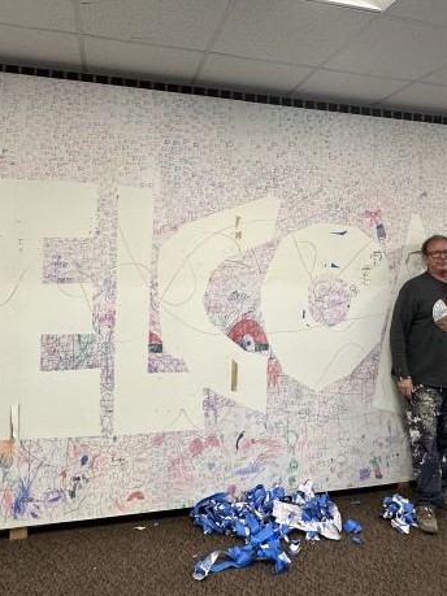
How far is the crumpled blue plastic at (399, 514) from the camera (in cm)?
301.2
